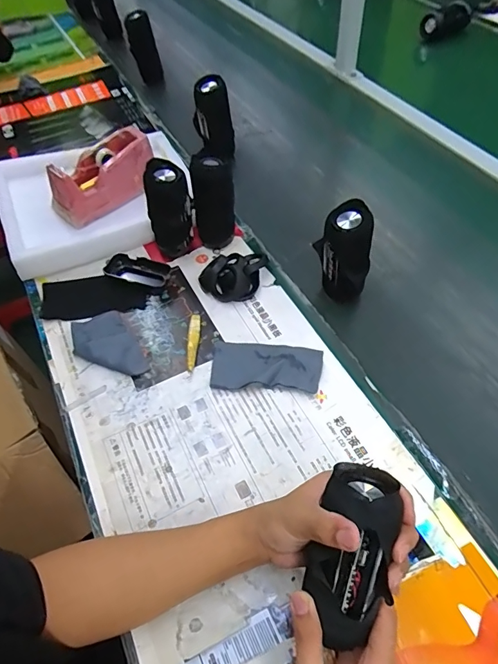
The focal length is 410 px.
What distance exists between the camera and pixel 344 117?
1228 millimetres

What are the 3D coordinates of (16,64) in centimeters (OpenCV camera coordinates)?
(-73.4, -83.5, 139.1)

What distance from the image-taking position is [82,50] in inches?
53.78

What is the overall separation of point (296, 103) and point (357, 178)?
0.905 ft

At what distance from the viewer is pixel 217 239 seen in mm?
746

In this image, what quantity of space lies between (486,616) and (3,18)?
7.021 feet

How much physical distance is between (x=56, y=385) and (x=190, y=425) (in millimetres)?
212

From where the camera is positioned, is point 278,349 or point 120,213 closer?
point 278,349

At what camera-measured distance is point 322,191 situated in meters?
1.266

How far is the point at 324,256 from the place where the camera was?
2.035 ft

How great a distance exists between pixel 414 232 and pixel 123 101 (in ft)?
2.790

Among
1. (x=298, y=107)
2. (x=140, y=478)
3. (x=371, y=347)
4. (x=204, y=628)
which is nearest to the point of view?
(x=204, y=628)

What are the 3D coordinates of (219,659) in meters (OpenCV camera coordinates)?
(-0.029, 0.324, 0.377)

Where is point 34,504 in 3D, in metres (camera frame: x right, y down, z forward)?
(-0.318, 0.257, 0.589)

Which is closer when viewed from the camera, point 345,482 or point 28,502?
point 345,482

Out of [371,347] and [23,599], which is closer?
[23,599]

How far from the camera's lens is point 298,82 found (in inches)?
47.29

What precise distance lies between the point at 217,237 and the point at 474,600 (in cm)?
62.7

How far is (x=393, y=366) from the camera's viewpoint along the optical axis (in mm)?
671

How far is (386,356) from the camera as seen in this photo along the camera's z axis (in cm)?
67.8

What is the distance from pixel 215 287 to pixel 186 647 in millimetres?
486

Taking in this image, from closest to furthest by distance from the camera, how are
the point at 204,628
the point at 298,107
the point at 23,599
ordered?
the point at 23,599, the point at 204,628, the point at 298,107

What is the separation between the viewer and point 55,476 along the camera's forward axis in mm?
607
